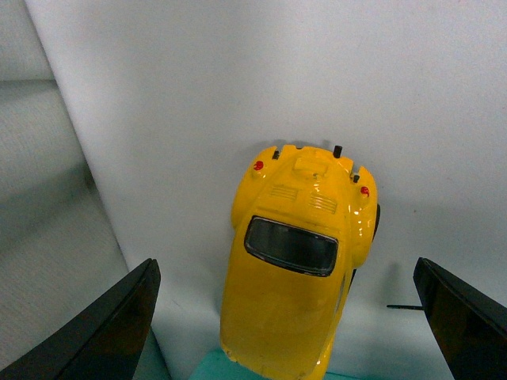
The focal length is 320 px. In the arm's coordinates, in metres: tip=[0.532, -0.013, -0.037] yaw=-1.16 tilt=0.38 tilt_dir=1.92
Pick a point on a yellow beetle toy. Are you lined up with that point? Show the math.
Yellow beetle toy: at (297, 262)
Spot straight below the gripper: (280, 261)
Offset right in the picture ≈ 0.007 m
Offset up in the picture ≈ 0.011 m
Picture right, in the arm's axes = (cos(yaw), sin(yaw)) = (cos(-1.16), sin(-1.16)) = (0.399, -0.917)
Picture up, in the arm's axes = (-sin(yaw), cos(yaw)) = (0.917, 0.399)
Move = offset right × picture right + offset up × picture up = 0.007 × (0.399, -0.917) + 0.011 × (0.917, 0.399) = (0.013, -0.002) m
Target = tip + move = (0.532, -0.013) + (0.013, -0.002) = (0.545, -0.015) m
Length of the move = √(0.013² + (-0.002)²) = 0.013 m
Lined up (within 0.02 m)? 0.013 < 0.02, so yes
